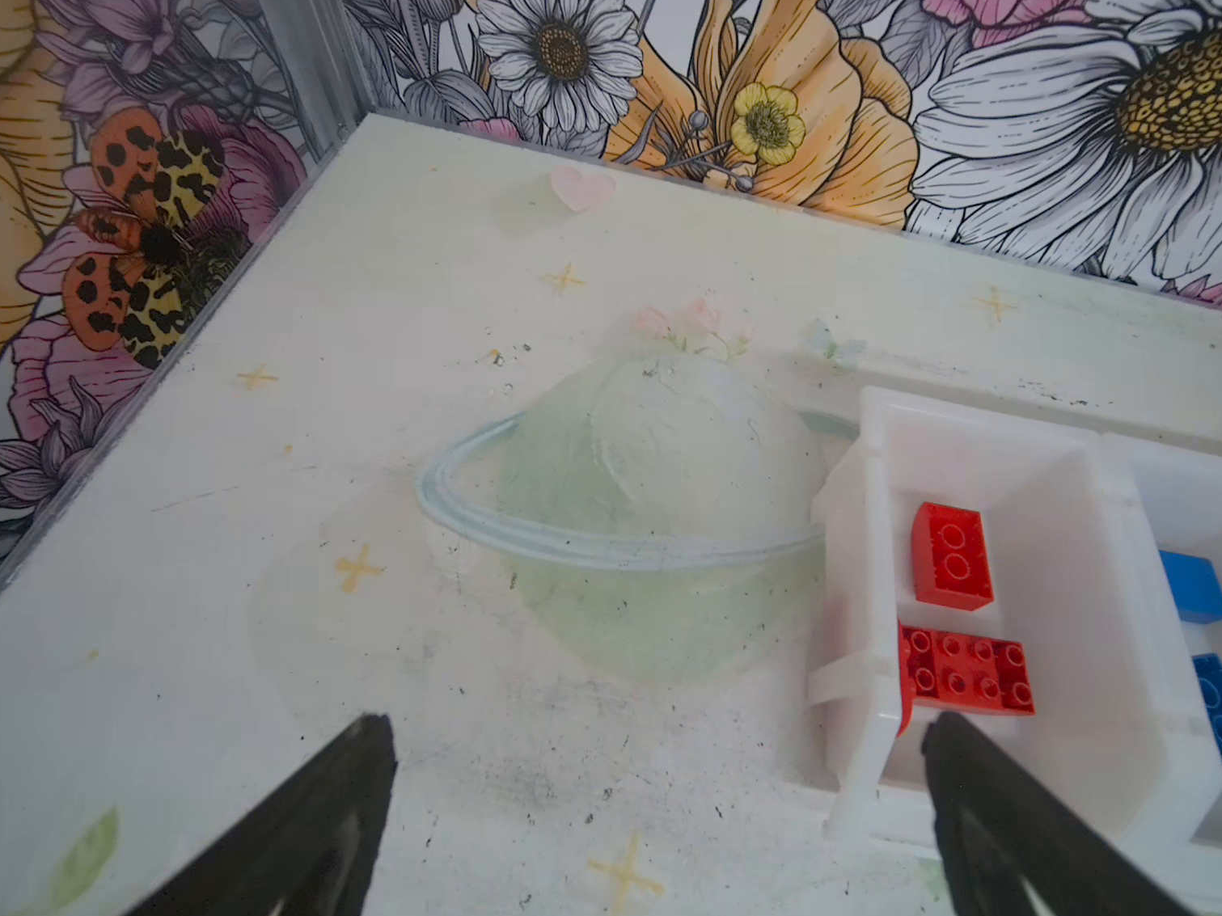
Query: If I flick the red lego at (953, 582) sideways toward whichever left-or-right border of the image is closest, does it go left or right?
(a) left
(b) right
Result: b
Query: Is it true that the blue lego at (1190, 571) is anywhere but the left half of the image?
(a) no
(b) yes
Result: b
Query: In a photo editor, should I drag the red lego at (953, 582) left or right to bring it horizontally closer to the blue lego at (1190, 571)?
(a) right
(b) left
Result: a
